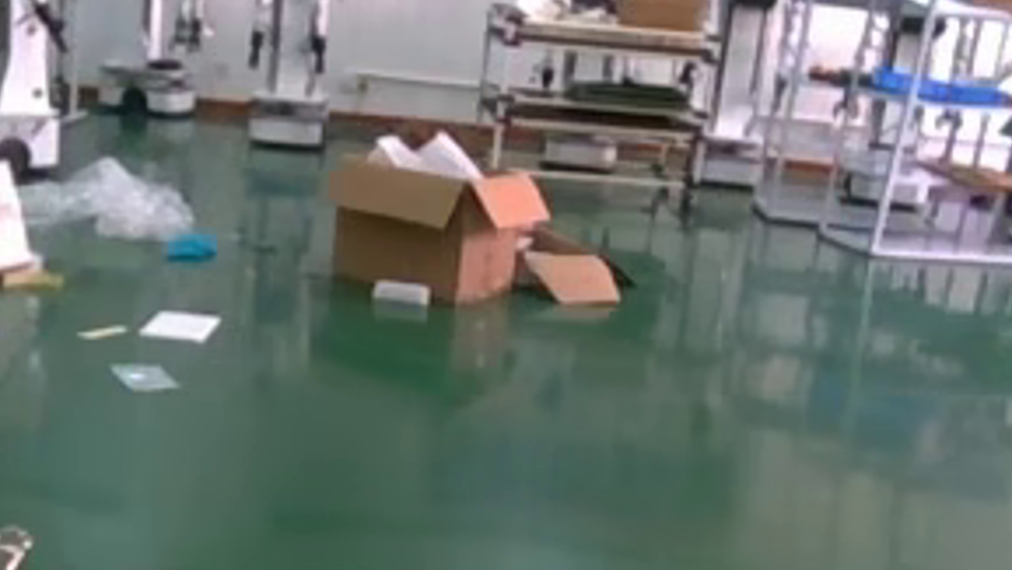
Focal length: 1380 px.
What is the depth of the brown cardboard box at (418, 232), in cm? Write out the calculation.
Real size ≈ 57.7 cm
Edge pixels: (337, 223), (518, 243)
Size in pixels = √((518 − 337)² + (243 − 223)²) = 182 px
Distance from the camera = focal length × real size ÷ size in pixels = 1380 × 57.7 ÷ 182 = 437.5 cm
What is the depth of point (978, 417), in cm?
420.2
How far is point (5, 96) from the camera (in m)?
5.583
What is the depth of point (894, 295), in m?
5.327
